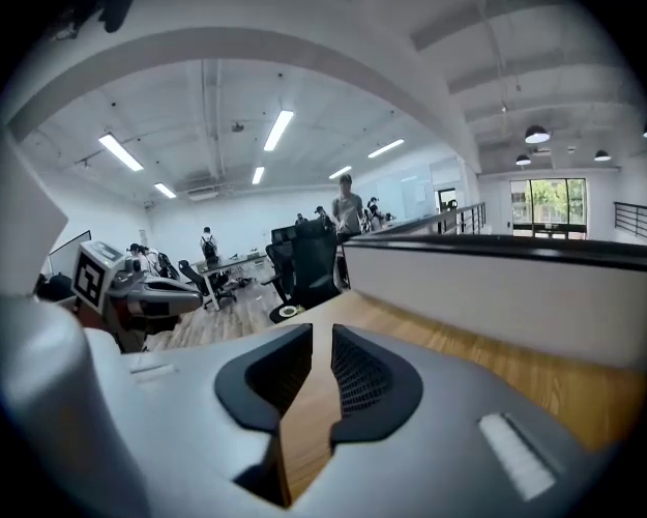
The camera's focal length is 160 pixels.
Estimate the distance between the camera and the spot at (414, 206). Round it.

Around 4.6 m.

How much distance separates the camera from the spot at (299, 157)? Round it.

Around 4.8 m.

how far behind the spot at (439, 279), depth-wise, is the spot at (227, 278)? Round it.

Around 2.6 m.

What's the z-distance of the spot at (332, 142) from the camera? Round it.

Around 4.2 m.

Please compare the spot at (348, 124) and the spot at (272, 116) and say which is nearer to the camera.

The spot at (272, 116).

